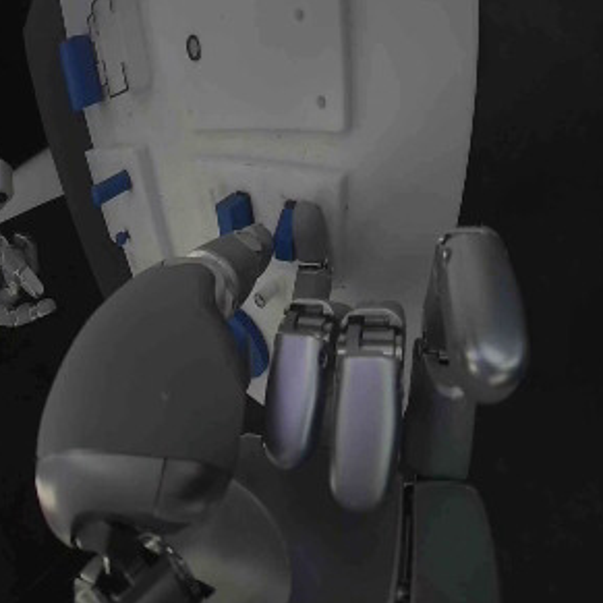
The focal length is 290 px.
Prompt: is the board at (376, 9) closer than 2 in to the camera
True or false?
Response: False

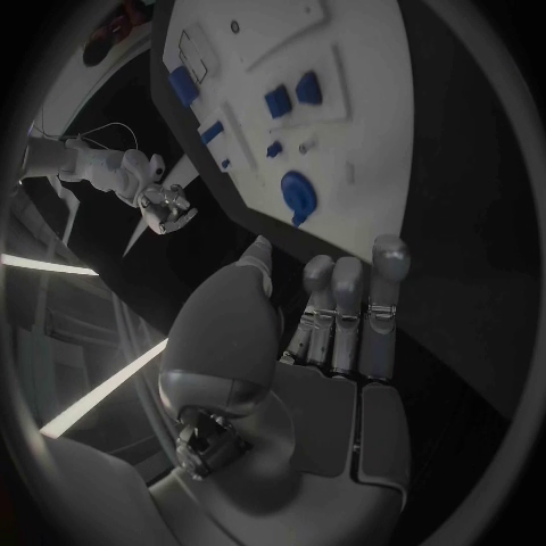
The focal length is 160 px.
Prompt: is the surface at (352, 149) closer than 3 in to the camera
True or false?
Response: False

